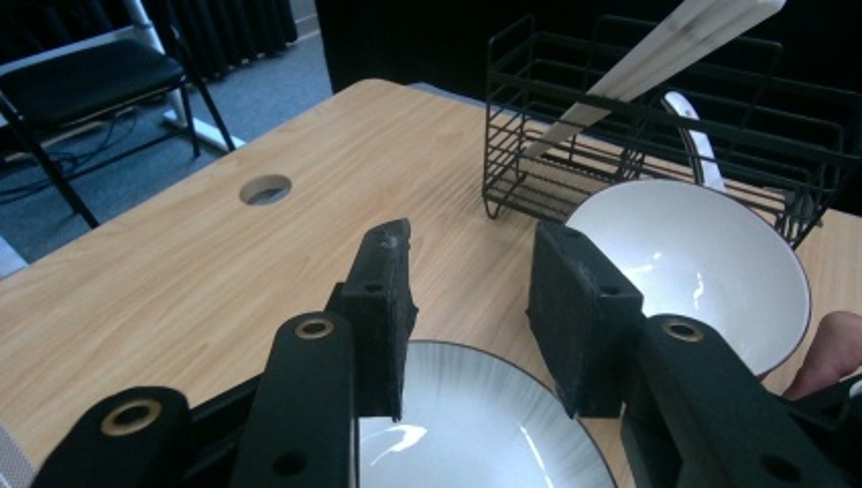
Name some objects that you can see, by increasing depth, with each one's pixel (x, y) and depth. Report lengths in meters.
1. white plate: [470, 417]; 0.239 m
2. black folding chair: [68, 90]; 1.053 m

